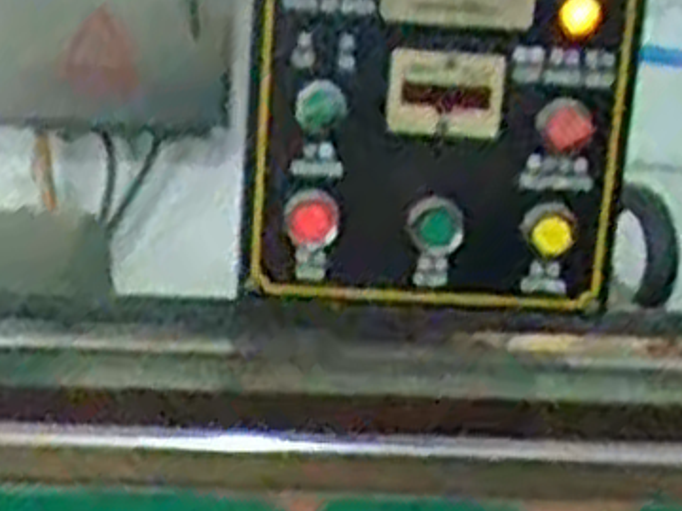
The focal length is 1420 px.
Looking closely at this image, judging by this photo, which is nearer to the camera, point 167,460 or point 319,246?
point 319,246

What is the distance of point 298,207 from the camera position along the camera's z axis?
72.8 centimetres

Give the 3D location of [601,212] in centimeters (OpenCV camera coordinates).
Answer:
(13.6, -2.2, 74.0)

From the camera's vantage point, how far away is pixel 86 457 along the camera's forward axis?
87.2 cm

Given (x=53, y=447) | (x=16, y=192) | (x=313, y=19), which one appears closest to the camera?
(x=313, y=19)

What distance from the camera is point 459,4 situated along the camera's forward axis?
70.5 cm

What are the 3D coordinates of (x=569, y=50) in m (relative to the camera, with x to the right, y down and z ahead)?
(0.113, -0.102, 0.705)

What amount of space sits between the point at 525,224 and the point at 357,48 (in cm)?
12.8

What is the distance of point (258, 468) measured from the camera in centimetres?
88.8

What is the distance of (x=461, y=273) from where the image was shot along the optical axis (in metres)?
0.740

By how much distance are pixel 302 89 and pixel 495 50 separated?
0.098m

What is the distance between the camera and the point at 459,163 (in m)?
0.718

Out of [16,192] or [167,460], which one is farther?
[16,192]

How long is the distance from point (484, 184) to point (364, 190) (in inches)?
2.41

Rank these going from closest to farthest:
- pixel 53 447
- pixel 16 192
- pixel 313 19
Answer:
pixel 313 19, pixel 53 447, pixel 16 192

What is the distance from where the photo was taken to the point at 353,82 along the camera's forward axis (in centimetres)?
70.7

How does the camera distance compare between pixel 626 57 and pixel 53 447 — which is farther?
pixel 53 447

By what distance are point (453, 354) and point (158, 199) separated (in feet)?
4.590

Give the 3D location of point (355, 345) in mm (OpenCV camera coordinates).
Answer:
(9, 59, 924)

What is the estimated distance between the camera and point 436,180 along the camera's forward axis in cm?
71.7

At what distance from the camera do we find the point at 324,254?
727mm

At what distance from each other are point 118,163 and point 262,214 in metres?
1.571

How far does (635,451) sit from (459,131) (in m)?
0.289
